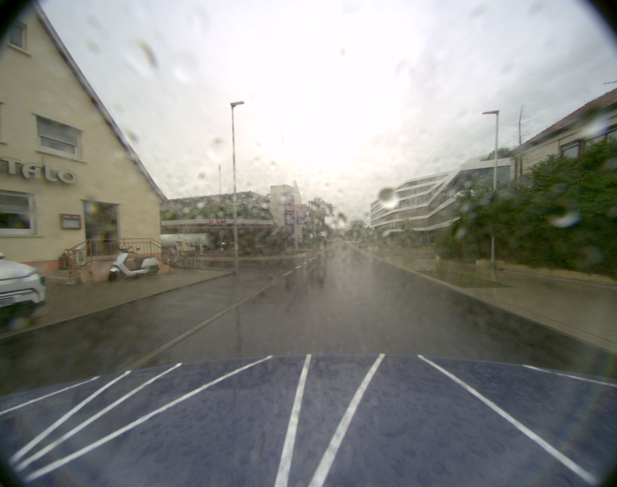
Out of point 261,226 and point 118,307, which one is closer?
point 118,307

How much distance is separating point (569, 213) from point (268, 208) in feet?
205

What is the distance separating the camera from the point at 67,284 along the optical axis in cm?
664

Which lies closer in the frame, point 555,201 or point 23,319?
point 23,319

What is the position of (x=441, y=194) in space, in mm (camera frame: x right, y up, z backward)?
(32466, 12669, -53489)

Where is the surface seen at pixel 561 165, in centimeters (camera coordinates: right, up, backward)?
(966, 308, -832)

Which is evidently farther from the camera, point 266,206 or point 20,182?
point 266,206

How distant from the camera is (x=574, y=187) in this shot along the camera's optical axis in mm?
6984

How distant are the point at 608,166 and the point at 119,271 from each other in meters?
16.6

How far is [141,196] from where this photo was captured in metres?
9.77

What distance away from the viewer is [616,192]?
5.86m

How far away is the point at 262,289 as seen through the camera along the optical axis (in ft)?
26.0

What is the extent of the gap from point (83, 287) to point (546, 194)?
624 inches

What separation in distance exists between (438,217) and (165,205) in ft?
206

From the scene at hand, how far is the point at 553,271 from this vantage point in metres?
8.28

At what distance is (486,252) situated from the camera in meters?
12.0

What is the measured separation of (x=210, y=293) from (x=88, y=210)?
8142 mm

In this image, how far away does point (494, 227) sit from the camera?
32.7ft

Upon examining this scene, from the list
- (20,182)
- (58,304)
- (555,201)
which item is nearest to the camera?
(58,304)

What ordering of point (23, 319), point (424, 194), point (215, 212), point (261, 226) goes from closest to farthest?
point (23, 319) < point (261, 226) < point (215, 212) < point (424, 194)

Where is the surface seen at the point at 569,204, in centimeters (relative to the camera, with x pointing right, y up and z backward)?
(827, 132, -691)

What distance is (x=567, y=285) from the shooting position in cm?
765

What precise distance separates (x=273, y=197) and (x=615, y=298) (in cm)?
7028
